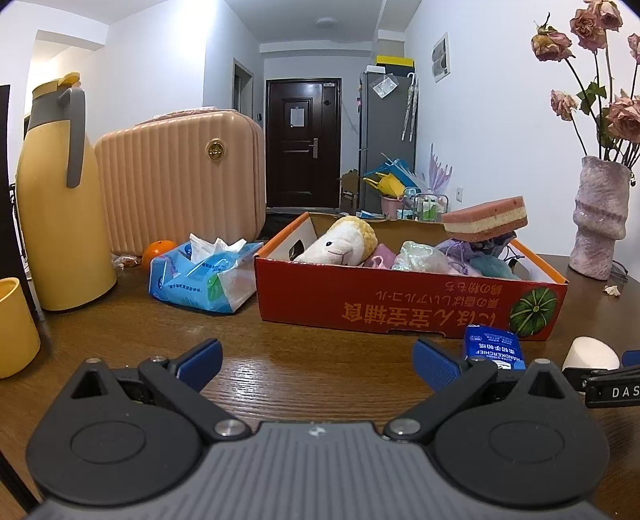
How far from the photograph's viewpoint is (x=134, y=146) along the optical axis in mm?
384

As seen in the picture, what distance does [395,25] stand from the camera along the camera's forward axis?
2.537 metres

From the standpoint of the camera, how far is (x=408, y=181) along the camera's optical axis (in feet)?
7.527

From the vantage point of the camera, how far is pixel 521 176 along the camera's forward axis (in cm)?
99.6

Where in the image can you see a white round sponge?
(590, 353)

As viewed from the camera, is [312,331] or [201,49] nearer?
[312,331]

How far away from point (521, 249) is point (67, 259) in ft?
1.973

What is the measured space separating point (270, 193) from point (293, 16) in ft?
9.112

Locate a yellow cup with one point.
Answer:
[14,326]

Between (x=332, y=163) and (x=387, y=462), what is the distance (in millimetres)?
4667

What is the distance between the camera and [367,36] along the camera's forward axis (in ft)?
10.489

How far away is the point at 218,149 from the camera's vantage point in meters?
0.391

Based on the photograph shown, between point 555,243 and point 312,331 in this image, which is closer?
point 312,331

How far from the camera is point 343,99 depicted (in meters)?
4.006

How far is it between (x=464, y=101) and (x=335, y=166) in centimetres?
307.2

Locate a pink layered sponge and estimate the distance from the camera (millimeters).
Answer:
(485, 219), 261 millimeters

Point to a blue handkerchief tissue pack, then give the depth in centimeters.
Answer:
(494, 347), 21.4 centimeters

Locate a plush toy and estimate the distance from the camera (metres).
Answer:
(340,242), 0.295 metres

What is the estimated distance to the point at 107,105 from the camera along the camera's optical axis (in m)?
2.203

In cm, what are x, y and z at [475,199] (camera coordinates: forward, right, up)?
(146.1, 86.6, 37.4)

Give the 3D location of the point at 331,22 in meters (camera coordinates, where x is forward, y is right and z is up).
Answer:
(2.841, 0.156, 3.095)

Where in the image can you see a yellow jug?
(55, 199)

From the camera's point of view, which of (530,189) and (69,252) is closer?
(69,252)
